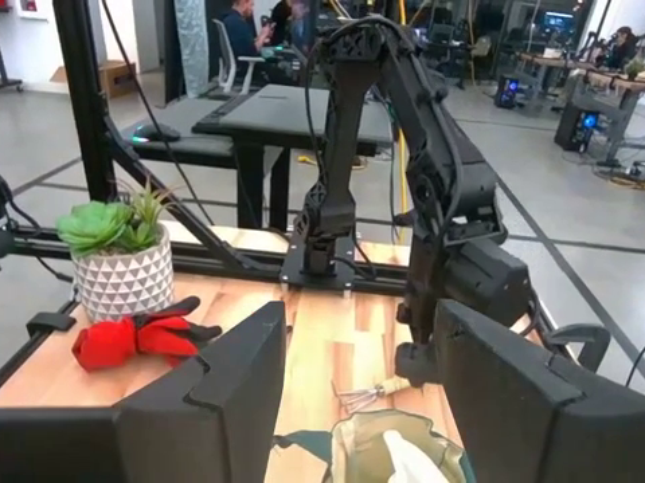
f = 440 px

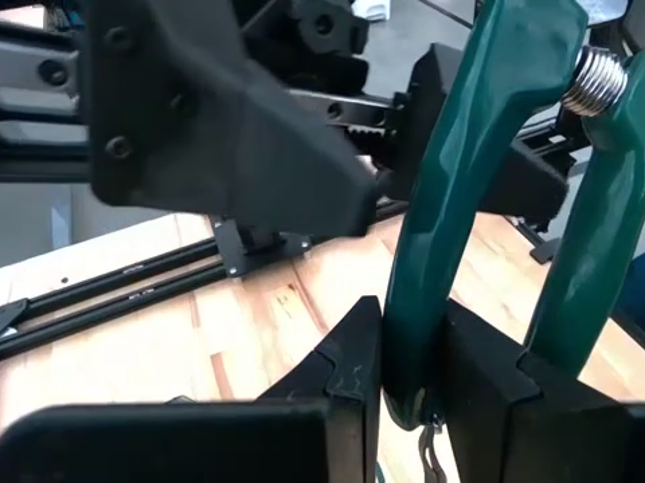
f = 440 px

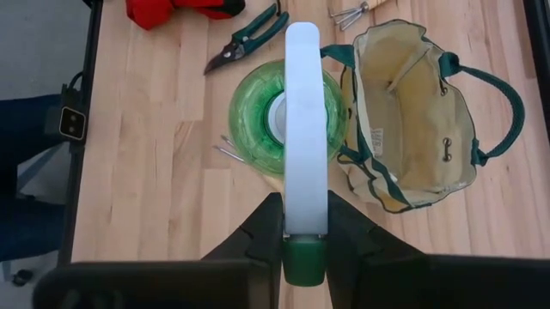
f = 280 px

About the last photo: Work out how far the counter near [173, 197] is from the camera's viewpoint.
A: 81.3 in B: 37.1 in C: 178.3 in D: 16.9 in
D: 16.9 in
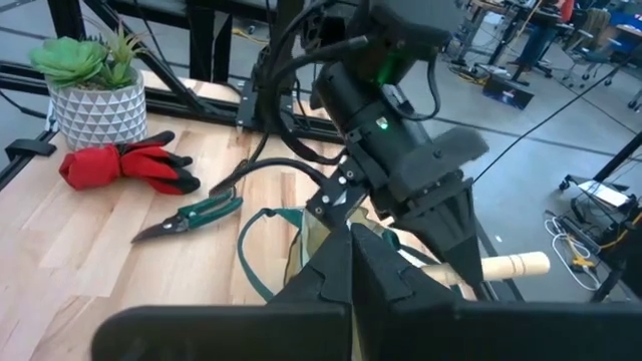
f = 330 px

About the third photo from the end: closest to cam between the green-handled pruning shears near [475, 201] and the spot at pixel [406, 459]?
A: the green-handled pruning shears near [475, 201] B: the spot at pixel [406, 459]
A: the green-handled pruning shears near [475, 201]
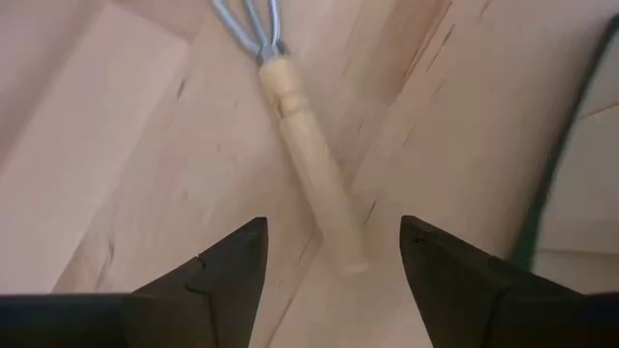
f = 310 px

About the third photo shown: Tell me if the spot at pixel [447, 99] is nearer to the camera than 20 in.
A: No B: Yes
B: Yes
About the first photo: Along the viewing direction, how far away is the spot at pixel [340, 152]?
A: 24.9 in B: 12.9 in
A: 24.9 in
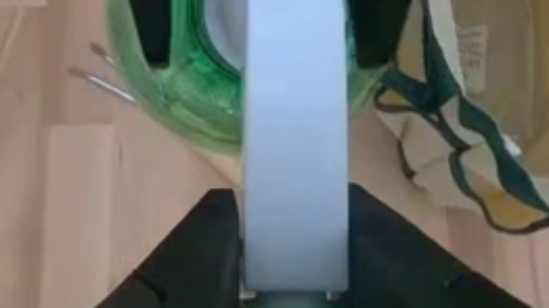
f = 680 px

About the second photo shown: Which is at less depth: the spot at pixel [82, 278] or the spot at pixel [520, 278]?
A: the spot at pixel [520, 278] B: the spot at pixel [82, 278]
A: the spot at pixel [520, 278]
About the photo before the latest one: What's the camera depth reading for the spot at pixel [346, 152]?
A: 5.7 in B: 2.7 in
A: 5.7 in
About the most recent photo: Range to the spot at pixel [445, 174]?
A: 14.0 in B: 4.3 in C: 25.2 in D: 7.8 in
A: 14.0 in
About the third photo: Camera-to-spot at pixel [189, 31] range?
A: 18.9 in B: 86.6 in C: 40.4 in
A: 18.9 in
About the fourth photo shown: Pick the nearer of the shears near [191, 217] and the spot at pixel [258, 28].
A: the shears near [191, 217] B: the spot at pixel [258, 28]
A: the shears near [191, 217]
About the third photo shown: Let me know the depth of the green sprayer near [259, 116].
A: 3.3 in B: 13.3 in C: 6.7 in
C: 6.7 in
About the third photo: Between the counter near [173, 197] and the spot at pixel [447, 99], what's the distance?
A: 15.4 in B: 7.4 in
A: 15.4 in
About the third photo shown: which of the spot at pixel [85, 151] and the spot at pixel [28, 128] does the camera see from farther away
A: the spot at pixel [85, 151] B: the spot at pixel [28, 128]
B: the spot at pixel [28, 128]
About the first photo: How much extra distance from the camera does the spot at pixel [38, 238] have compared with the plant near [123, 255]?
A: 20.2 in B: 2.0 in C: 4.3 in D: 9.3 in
D: 9.3 in
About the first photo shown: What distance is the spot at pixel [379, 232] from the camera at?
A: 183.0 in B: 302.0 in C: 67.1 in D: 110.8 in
D: 110.8 in
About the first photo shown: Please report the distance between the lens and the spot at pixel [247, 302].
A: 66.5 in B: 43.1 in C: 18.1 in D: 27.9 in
D: 27.9 in
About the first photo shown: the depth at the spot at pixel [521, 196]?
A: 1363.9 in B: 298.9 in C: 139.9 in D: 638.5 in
C: 139.9 in
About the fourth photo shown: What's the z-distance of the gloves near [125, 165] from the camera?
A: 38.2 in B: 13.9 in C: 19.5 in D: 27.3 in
C: 19.5 in
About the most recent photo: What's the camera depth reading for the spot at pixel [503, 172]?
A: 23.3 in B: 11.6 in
B: 11.6 in
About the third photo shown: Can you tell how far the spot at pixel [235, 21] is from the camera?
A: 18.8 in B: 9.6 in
A: 18.8 in
